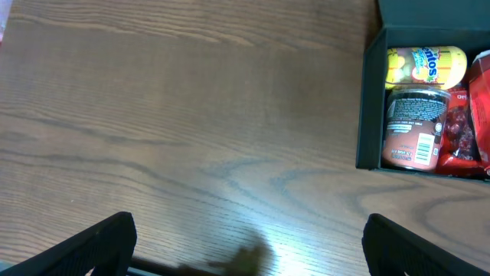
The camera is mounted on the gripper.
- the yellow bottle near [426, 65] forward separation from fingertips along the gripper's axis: 0.259 m
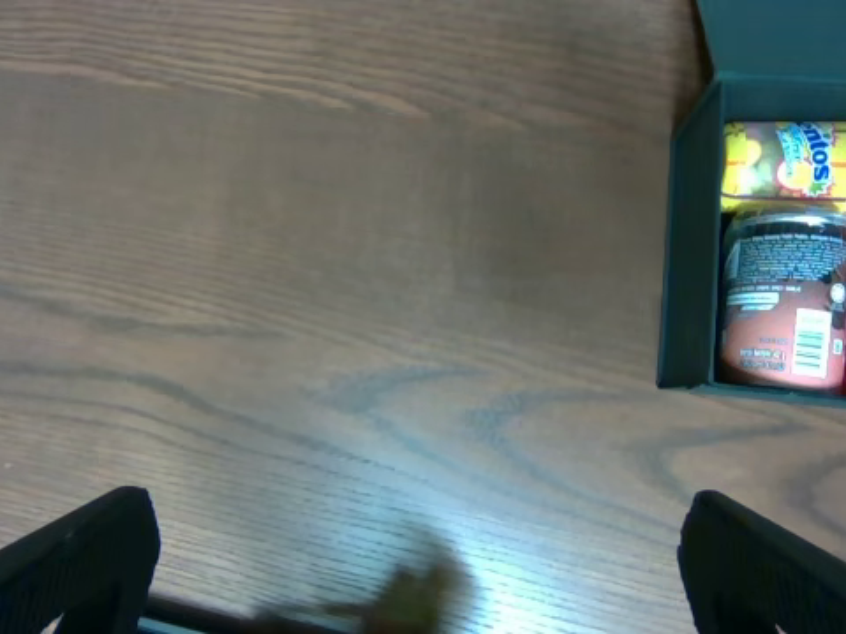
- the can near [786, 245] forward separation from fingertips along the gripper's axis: 0.242 m
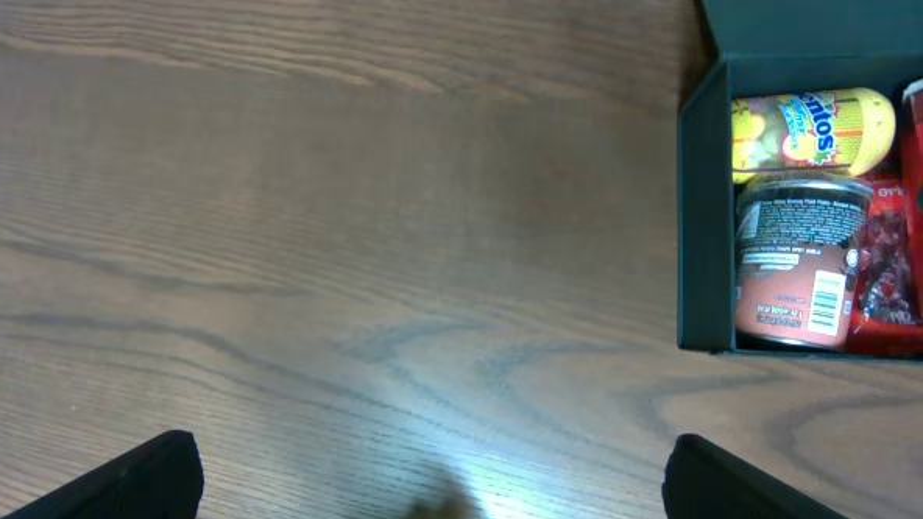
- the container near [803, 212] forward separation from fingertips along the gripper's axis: 0.219 m
